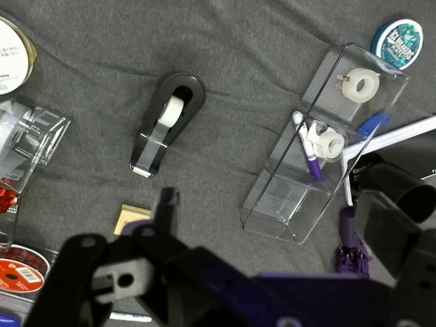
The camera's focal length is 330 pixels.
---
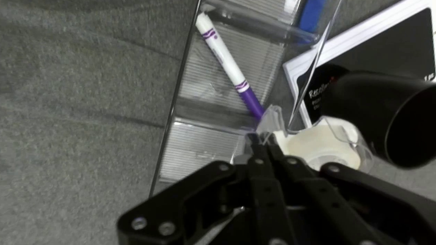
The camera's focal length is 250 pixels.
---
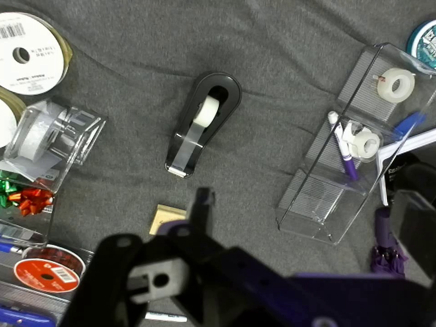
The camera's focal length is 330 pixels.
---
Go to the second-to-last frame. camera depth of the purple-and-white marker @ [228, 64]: 284mm
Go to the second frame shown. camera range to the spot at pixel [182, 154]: 325mm
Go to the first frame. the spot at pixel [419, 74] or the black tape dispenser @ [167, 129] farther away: The spot at pixel [419, 74]
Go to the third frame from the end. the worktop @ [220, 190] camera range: 608mm
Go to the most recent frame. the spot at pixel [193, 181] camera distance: 580mm
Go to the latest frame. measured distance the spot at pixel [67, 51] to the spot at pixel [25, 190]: 204mm
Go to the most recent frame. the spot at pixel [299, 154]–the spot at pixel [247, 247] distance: 216mm
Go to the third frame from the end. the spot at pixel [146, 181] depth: 568mm
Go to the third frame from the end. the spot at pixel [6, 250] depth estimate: 524mm
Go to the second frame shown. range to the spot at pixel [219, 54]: 279mm
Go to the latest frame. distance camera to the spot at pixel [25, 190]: 496mm
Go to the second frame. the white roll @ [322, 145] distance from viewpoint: 162mm
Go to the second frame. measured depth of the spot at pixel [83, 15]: 246mm
